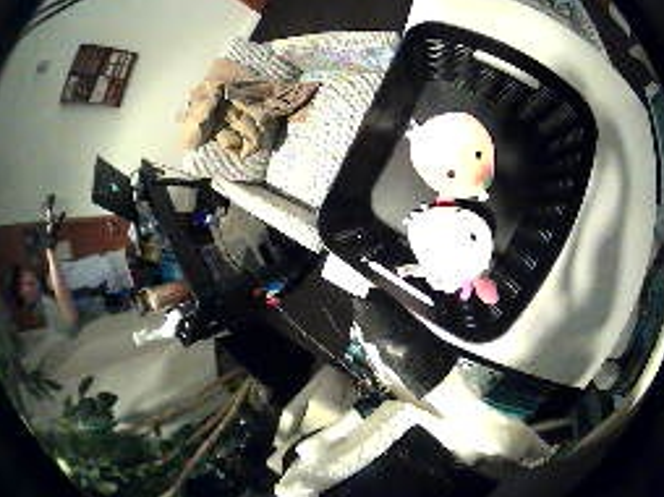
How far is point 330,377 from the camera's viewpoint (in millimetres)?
1182

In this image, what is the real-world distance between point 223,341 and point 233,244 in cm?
72.9

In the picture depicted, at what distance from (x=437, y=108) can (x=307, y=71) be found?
0.802 meters

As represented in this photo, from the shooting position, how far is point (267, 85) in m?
0.611

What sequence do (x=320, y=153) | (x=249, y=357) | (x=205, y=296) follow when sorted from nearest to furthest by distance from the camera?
(x=205, y=296), (x=320, y=153), (x=249, y=357)

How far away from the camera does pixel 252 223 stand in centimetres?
103.5

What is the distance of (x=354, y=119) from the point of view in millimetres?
651

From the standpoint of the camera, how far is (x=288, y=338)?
1.559 meters

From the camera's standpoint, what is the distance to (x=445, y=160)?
214 millimetres

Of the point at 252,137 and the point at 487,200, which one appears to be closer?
the point at 487,200

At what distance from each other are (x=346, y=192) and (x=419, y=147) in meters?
0.123

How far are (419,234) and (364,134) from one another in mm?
153

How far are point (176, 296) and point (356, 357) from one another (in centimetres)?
59.6

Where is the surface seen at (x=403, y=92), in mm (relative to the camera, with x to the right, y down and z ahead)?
(115, -237, 239)

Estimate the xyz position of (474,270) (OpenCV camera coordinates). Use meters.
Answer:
(0.177, 0.032, 0.215)

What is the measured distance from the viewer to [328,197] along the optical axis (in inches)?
9.93

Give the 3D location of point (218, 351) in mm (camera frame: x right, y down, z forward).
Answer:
(-827, 792, 1261)

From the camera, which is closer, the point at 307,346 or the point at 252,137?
the point at 252,137

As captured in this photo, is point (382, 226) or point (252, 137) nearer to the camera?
point (382, 226)

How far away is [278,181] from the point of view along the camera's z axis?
2.897ft

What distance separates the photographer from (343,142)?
694 millimetres

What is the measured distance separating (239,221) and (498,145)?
1174 millimetres

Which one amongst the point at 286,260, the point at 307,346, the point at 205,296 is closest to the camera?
the point at 205,296
